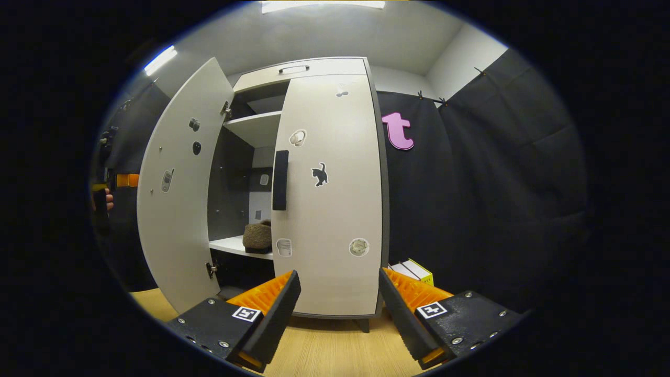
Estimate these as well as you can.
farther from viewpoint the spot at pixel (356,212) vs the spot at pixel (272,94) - the spot at pixel (272,94)
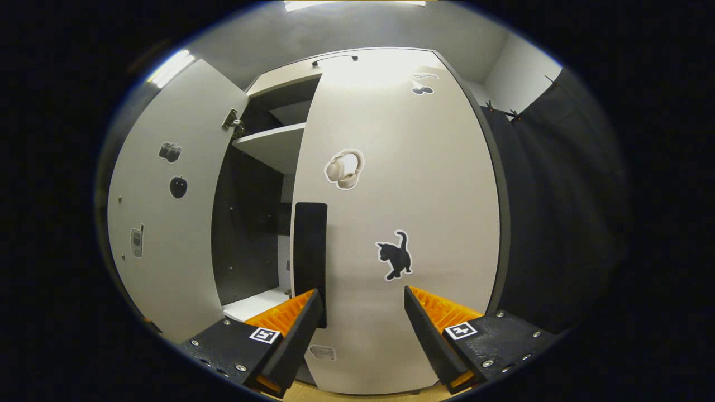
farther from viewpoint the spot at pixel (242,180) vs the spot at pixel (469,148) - the spot at pixel (242,180)
